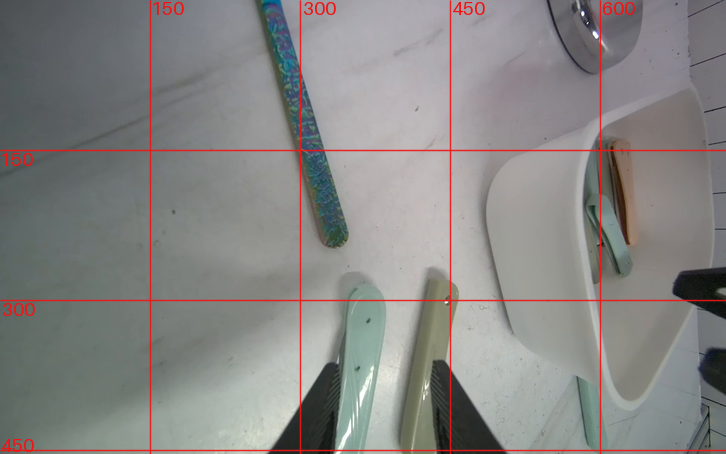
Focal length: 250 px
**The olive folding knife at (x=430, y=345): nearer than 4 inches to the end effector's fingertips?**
Yes

